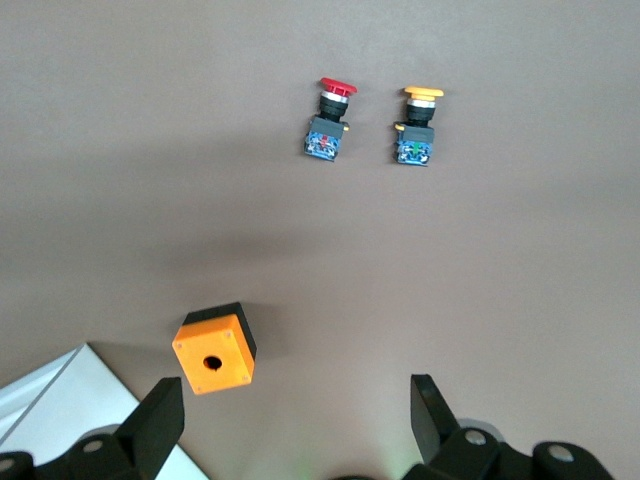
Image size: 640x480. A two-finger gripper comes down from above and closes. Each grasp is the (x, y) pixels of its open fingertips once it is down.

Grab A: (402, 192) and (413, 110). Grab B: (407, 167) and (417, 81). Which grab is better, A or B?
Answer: B

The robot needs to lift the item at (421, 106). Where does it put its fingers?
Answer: [[384, 124], [438, 128]]

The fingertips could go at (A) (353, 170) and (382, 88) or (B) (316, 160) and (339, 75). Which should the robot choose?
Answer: B

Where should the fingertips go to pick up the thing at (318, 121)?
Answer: [[302, 112], [357, 127]]

